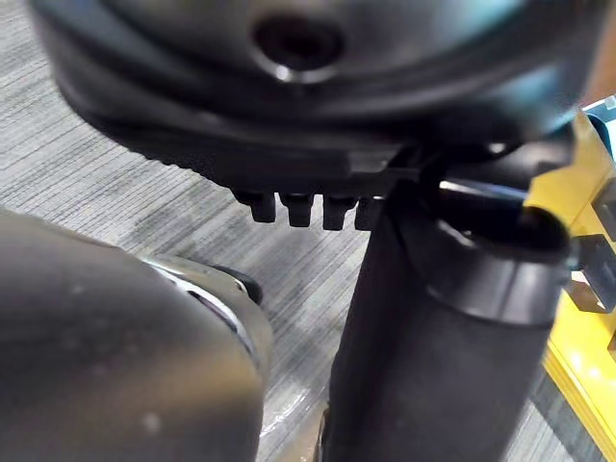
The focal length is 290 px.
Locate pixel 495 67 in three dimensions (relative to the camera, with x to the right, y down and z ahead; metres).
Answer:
(0.023, -0.024, 0.039)

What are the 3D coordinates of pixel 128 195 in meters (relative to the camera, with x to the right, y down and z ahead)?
(-0.345, -0.092, 0.516)

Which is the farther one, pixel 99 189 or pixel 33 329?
pixel 99 189

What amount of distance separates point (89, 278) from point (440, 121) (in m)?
0.100

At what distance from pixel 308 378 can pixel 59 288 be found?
0.586 meters

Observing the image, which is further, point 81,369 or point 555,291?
point 81,369

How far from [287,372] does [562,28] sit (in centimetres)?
62.3

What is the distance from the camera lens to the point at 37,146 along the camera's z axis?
483mm

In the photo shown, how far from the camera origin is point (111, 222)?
50.7 cm

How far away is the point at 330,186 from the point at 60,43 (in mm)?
53

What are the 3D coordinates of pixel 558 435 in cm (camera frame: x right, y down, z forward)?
(69.6, 55.2, 83.9)

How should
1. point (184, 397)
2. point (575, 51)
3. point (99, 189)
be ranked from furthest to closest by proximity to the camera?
point (99, 189), point (184, 397), point (575, 51)

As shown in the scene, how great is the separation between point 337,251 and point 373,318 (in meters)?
0.581

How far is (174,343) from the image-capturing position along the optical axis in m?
0.098

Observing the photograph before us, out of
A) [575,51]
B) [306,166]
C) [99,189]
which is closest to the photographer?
[575,51]

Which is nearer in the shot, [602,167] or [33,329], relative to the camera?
[33,329]

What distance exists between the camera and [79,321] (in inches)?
2.82

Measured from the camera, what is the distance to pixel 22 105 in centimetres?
47.8

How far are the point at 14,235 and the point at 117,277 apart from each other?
0.028 meters

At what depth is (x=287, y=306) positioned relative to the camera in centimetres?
58.9

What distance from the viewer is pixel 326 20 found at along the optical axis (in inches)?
1.41

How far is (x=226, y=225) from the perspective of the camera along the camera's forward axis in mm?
560

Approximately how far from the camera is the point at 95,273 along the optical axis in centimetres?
8.9
